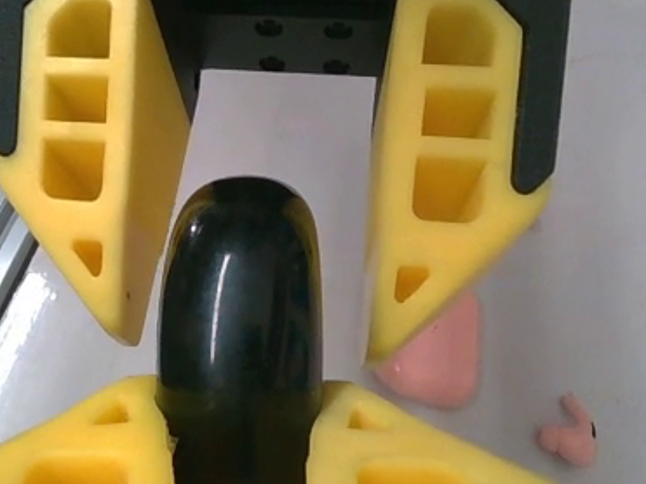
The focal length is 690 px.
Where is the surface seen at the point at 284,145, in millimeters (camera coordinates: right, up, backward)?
(-22, 54, -378)

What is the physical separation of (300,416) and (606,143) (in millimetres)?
397

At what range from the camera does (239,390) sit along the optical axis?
0.08 meters

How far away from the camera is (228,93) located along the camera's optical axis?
389mm

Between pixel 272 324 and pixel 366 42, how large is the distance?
0.10 m

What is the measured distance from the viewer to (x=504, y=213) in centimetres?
10.8

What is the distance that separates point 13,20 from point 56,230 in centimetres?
3.7

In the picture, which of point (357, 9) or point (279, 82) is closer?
point (357, 9)

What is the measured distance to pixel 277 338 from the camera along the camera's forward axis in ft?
0.26

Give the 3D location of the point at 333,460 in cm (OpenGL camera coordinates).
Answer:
(0.1, -2.2, -7.3)

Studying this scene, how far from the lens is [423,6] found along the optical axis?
10.8cm

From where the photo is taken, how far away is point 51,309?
0.30 meters

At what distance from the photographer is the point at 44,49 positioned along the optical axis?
0.356 ft

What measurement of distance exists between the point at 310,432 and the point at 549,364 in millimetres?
286

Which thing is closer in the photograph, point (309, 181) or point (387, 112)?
point (387, 112)

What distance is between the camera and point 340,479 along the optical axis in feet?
0.23

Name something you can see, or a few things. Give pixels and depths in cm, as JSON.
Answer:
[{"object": "tiny salmon-pink bud", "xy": [568, 430], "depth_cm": 31.5}]

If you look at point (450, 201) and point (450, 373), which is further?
point (450, 373)
